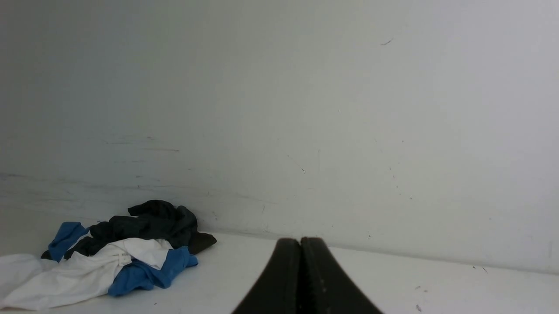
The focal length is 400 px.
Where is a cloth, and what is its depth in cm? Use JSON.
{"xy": [138, 276], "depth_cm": 77.5}
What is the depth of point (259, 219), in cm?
99.3
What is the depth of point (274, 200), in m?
0.961
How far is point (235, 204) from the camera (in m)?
1.003
